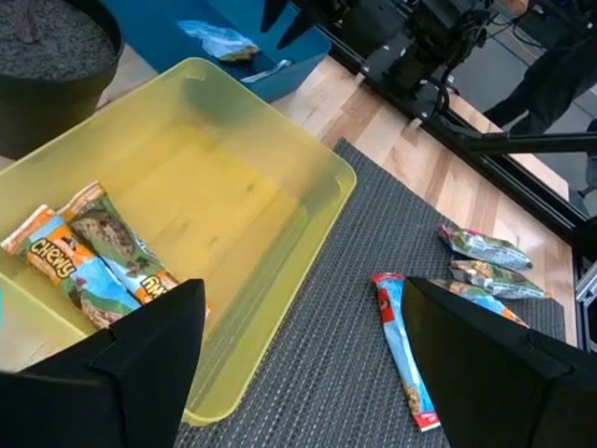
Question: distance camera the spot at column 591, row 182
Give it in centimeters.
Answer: Roughly 229.8 cm

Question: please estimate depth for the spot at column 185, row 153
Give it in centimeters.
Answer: Roughly 37.7 cm

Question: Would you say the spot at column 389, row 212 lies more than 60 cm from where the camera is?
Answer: No

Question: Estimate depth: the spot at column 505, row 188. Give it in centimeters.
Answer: Roughly 63.1 cm

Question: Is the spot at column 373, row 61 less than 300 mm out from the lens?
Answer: No

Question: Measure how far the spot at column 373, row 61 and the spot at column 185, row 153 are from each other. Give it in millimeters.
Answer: Roughly 372 mm

